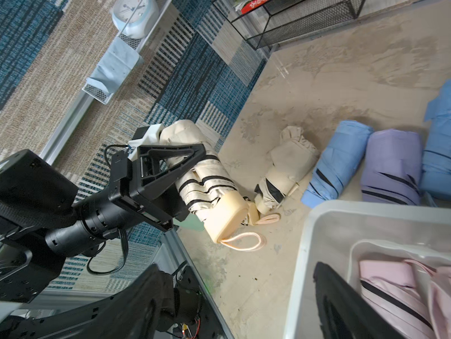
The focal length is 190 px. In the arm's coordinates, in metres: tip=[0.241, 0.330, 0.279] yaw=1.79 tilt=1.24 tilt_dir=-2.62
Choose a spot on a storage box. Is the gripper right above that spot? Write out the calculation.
Storage box: at (301, 249)
Where the gripper would land: (369, 310)
Gap right in the image ≈ -0.016 m
Gap up in the image ≈ 0.042 m
Image right, in the arm's axes = (cos(yaw), sin(yaw)) = (cos(1.79), sin(1.79)) = (-0.217, 0.976)
Image up, in the arm's axes = (-sin(yaw), cos(yaw)) = (-0.976, -0.217)
Move = gap right × image right + gap up × image up = -0.016 × (-0.217, 0.976) + 0.042 × (-0.976, -0.217) = (-0.038, -0.025) m
Target = tip + move = (0.241, 0.330) + (-0.038, -0.025) = (0.203, 0.305) m
Length of the move = √((-0.038)² + (-0.025)²) = 0.045 m
Lined up (within 0.02 m)? 0.045 ≥ 0.02, so no
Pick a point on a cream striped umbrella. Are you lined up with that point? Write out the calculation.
Cream striped umbrella: at (205, 188)
Where the gripper would land: (369, 310)
Gap right in the image ≈ -0.073 m
Gap up in the image ≈ 0.092 m
Image right, in the arm's axes = (cos(yaw), sin(yaw)) = (cos(1.79), sin(1.79)) = (-0.217, 0.976)
Image up, in the arm's axes = (-sin(yaw), cos(yaw)) = (-0.976, -0.217)
Move = gap right × image right + gap up × image up = -0.073 × (-0.217, 0.976) + 0.092 × (-0.976, -0.217) = (-0.074, -0.091) m
Target = tip + move = (0.241, 0.330) + (-0.074, -0.091) = (0.167, 0.239) m
Length of the move = √((-0.074)² + (-0.091)²) = 0.117 m
Lined up (within 0.02 m)? 0.117 ≥ 0.02, so no
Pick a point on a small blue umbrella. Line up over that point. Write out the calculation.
Small blue umbrella: at (339, 158)
Where the gripper would land: (369, 310)
Gap right in the image ≈ 0.037 m (as if seen from straight overhead; perspective puts the point's pixel left of the landing spot)
Gap up in the image ≈ 0.195 m
Image right, in the arm's axes = (cos(yaw), sin(yaw)) = (cos(1.79), sin(1.79)) = (-0.217, 0.976)
Image up, in the arm's axes = (-sin(yaw), cos(yaw)) = (-0.976, -0.217)
Move = gap right × image right + gap up × image up = 0.037 × (-0.217, 0.976) + 0.195 × (-0.976, -0.217) = (-0.198, -0.006) m
Target = tip + move = (0.241, 0.330) + (-0.198, -0.006) = (0.043, 0.324) m
Length of the move = √((-0.198)² + (-0.006)²) = 0.198 m
Lined up before moving (within 0.02 m)? 0.198 ≥ 0.02, so no
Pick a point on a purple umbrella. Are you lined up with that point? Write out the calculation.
Purple umbrella: at (392, 167)
Where the gripper would land: (369, 310)
Gap right in the image ≈ 0.094 m
Gap up in the image ≈ 0.146 m
Image right, in the arm's axes = (cos(yaw), sin(yaw)) = (cos(1.79), sin(1.79)) = (-0.217, 0.976)
Image up, in the arm's axes = (-sin(yaw), cos(yaw)) = (-0.976, -0.217)
Move = gap right × image right + gap up × image up = 0.094 × (-0.217, 0.976) + 0.146 × (-0.976, -0.217) = (-0.163, 0.060) m
Target = tip + move = (0.241, 0.330) + (-0.163, 0.060) = (0.078, 0.390) m
Length of the move = √((-0.163)² + 0.060²) = 0.174 m
Lined up (within 0.02 m)? 0.174 ≥ 0.02, so no
